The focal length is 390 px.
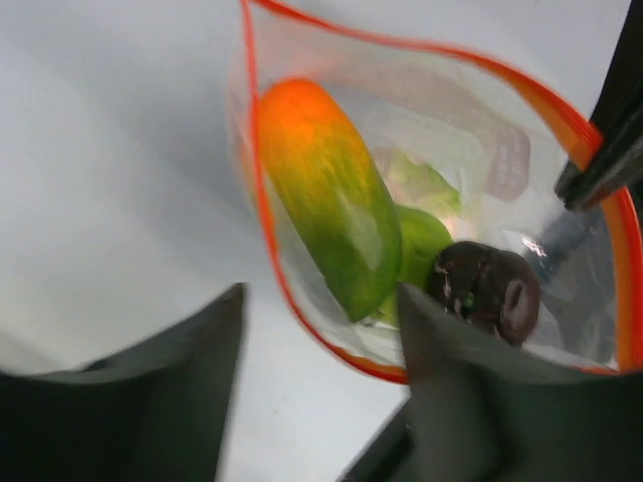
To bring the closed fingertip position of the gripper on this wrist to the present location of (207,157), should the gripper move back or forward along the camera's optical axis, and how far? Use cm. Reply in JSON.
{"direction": "forward", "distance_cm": 18.8}

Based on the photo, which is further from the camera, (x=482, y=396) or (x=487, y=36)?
(x=487, y=36)

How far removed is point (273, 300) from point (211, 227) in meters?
0.085

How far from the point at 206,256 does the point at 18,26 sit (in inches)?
9.03

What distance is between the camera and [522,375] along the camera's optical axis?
2.41 inches

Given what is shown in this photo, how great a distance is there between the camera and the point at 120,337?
332mm

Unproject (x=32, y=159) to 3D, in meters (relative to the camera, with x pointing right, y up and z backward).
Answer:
(-0.236, 0.062, -0.313)

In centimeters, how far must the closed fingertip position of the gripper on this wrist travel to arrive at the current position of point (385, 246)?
3.9

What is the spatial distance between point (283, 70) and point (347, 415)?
12.77 inches

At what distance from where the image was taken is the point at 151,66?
32.6 centimetres

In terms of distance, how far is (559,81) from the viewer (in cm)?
39.7

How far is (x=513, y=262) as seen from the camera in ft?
0.605

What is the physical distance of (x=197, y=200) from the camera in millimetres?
338

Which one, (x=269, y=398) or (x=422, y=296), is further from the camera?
(x=269, y=398)

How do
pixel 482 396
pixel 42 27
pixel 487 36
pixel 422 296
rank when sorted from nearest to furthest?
pixel 482 396
pixel 422 296
pixel 42 27
pixel 487 36

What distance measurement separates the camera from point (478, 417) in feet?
0.214

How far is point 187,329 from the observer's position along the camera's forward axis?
9.7 cm

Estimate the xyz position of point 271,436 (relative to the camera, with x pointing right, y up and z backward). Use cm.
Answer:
(-5.0, -18.7, -36.4)

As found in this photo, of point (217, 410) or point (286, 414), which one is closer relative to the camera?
point (217, 410)

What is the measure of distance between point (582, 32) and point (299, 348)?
423 millimetres

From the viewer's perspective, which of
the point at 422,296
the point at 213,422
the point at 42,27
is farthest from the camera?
the point at 42,27

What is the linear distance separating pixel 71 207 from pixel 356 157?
26.8 cm

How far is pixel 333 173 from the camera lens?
163 mm

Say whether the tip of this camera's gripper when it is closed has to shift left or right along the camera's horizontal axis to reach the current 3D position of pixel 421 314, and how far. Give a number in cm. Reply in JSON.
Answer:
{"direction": "right", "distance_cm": 2.8}

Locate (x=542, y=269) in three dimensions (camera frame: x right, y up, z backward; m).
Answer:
(0.221, -0.034, -0.399)

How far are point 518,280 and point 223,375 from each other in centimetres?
14.0

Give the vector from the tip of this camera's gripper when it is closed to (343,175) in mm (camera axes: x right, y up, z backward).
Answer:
(9, 43, -15)
